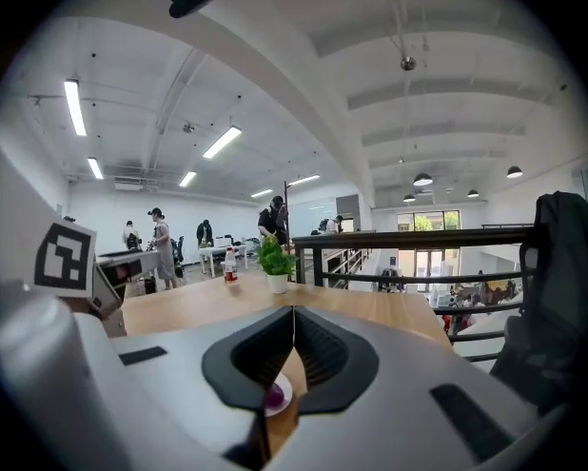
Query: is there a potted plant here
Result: yep
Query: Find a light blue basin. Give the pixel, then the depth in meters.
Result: I can't answer that: there isn't a light blue basin in the photo.
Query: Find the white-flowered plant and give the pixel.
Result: I can't tell, because I don't see any white-flowered plant.
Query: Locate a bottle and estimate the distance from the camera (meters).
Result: [230, 264], 0.72 metres
